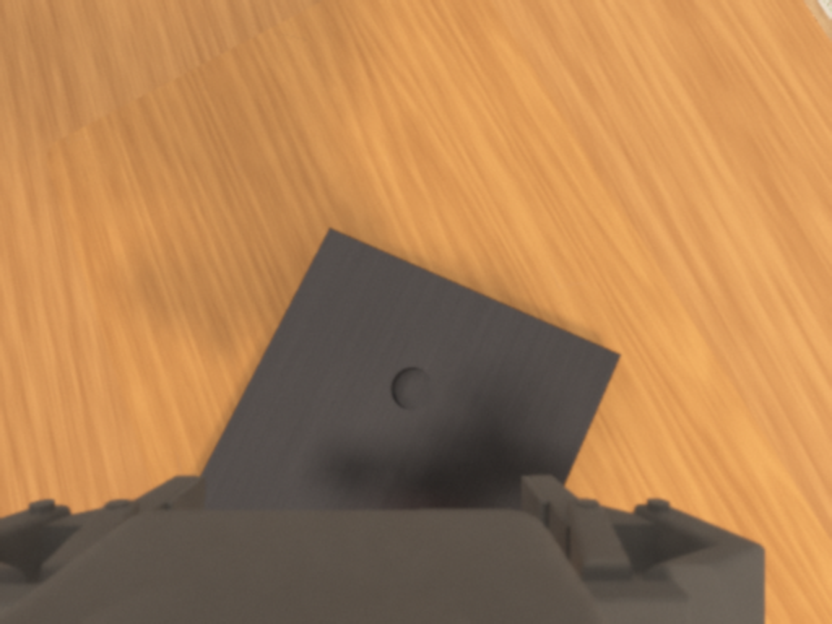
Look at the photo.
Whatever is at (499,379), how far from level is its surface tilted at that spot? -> 0 degrees
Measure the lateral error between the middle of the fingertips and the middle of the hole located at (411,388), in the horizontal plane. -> 34 mm
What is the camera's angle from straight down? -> 14 degrees
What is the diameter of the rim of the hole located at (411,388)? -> 16 mm
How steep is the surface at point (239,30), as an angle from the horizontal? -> 0 degrees
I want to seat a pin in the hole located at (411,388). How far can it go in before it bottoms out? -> 9 mm
